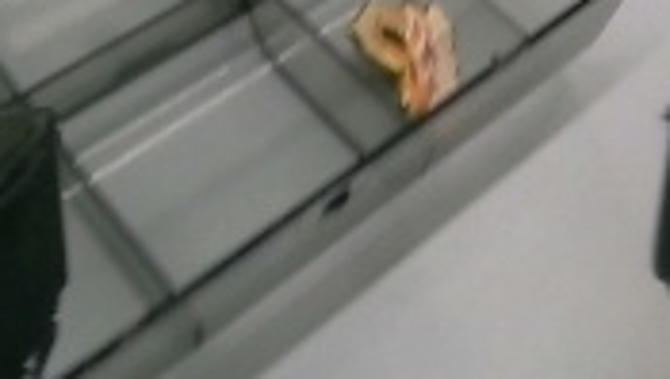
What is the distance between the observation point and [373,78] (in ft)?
0.662

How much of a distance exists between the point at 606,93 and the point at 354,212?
0.088 metres

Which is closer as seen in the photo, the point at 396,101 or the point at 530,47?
the point at 530,47

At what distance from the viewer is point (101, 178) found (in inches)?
7.24

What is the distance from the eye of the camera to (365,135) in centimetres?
19.4

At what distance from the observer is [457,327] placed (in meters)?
0.182

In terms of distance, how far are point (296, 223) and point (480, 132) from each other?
8.0cm

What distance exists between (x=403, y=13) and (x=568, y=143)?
0.051 metres

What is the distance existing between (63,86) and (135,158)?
0.025 metres

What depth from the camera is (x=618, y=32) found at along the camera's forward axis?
0.225 meters

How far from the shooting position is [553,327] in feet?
0.605

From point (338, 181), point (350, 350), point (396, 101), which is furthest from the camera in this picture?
point (396, 101)

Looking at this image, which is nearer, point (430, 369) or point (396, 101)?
point (430, 369)

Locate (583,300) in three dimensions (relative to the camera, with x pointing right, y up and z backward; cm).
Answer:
(5.4, -2.4, -18.8)

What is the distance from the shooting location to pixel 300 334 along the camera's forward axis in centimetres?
17.7

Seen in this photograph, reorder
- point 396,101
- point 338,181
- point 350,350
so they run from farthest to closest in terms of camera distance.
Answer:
point 396,101 > point 350,350 > point 338,181

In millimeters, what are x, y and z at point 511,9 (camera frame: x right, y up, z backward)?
(45, 47, -216)

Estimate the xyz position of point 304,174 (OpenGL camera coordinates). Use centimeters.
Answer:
(-0.7, 0.4, -19.1)

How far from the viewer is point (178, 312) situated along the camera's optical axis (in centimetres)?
13.3

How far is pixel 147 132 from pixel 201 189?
0.019 m

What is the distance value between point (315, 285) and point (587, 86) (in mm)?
89

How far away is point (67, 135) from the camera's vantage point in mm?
185
